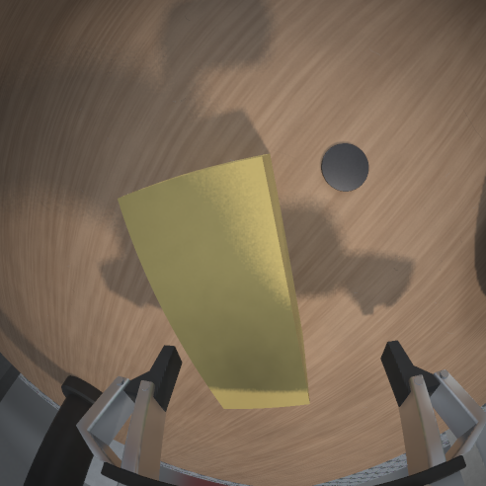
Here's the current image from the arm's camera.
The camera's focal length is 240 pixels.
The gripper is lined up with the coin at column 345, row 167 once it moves 28 millimetres to the right and 87 millimetres up.
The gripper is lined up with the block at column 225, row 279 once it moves 17 millimetres to the left and 59 millimetres up.
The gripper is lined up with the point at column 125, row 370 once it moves 141 millimetres to the left and 74 millimetres down.
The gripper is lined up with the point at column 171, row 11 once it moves 53 millimetres to the left and 173 millimetres up.
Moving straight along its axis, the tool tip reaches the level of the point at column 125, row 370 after 28 millimetres.
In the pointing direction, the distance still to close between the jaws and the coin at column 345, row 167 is 29 millimetres.
